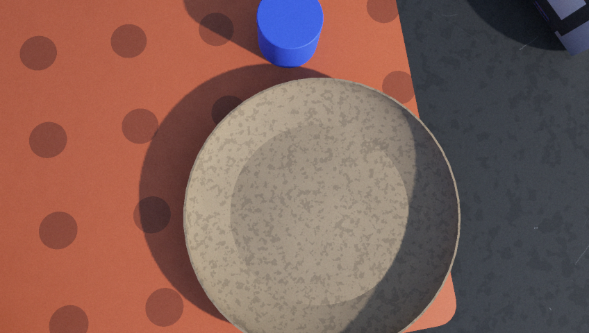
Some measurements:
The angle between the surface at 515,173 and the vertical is 90°.
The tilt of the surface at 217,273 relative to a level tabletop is 35°.
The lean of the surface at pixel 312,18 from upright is 90°.
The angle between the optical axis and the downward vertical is 7°.
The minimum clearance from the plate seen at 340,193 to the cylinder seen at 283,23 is 1.5 cm.
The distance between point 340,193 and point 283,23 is 11.2 cm.
